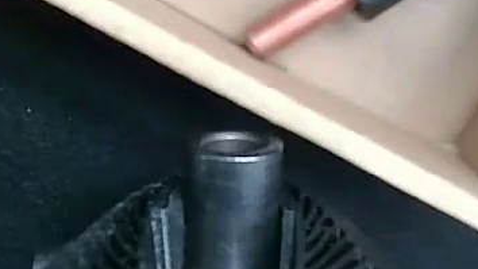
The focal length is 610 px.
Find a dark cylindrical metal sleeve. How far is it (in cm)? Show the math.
Position in the image: (232, 196)
Edges: (185, 233), (280, 235)
Size in pixels = √((280 - 185)² + (235 - 233)²) = 95 px
Physical size ≈ 1.9 cm
Depth = focal length × physical size / size in pixels = 610 × 1.9 / 95 = 12.2 cm
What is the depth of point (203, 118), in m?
0.16
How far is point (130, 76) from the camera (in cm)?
15.6
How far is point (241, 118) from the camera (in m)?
0.16
